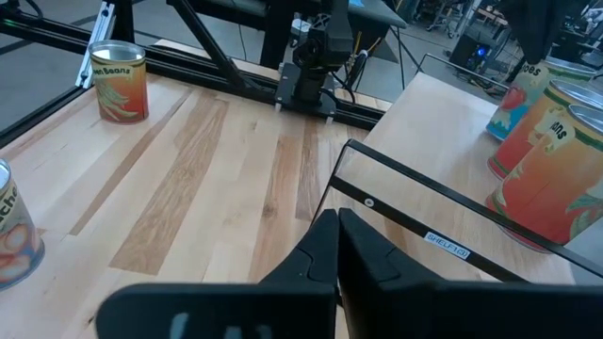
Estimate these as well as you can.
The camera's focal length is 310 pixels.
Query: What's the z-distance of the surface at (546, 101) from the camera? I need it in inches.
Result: 11.1 inches.
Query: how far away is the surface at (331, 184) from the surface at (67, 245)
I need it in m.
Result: 0.268 meters.
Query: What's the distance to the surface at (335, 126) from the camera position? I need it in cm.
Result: 62.8 centimeters.
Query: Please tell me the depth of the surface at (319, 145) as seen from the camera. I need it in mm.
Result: 559 millimeters.
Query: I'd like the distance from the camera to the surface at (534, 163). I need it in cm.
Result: 23.1 centimeters.
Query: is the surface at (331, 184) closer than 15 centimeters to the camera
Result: Nope.
